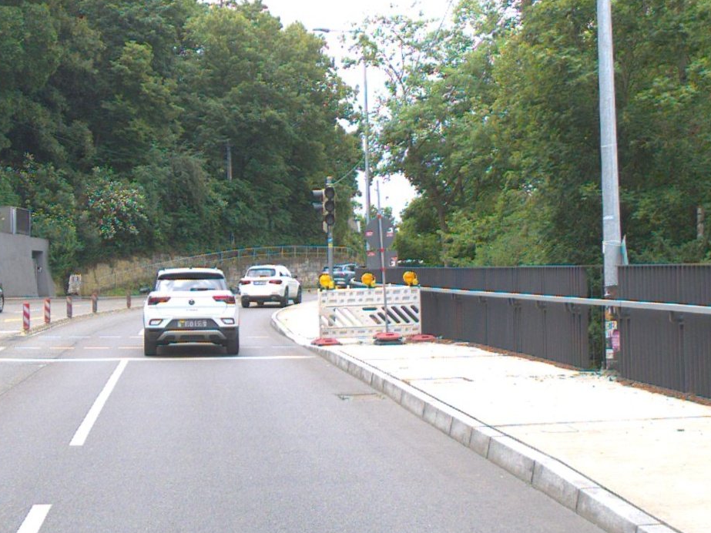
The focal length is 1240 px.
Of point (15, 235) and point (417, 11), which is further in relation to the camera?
point (15, 235)

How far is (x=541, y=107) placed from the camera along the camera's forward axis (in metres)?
24.6

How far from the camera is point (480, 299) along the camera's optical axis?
22.1 m

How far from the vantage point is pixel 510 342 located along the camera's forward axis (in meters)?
20.2

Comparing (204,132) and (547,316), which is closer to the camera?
(547,316)

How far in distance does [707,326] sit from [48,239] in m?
52.9

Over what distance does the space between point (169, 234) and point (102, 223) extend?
7999 mm

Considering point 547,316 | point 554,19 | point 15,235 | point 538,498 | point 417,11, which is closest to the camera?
point 538,498

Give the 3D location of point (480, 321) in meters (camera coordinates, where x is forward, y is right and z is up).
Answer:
(22.13, 2.20, -0.93)

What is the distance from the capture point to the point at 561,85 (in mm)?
23724

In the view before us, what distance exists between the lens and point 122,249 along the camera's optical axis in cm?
6960

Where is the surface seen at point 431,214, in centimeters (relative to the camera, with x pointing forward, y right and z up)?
(4702, 286, 186)

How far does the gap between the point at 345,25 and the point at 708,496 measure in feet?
130

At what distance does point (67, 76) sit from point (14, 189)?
411 inches

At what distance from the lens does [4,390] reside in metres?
16.2

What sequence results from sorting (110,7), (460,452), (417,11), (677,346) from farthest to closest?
(110,7) > (417,11) > (677,346) > (460,452)

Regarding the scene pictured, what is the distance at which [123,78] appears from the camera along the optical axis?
76.0 meters

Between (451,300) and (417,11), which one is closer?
(451,300)

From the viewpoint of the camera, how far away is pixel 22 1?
6281cm

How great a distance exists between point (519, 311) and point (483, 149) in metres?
20.8

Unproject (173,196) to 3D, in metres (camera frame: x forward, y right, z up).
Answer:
(74.19, -10.91, 4.02)

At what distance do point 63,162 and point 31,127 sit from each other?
3155 mm

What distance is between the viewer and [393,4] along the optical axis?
44.9 metres
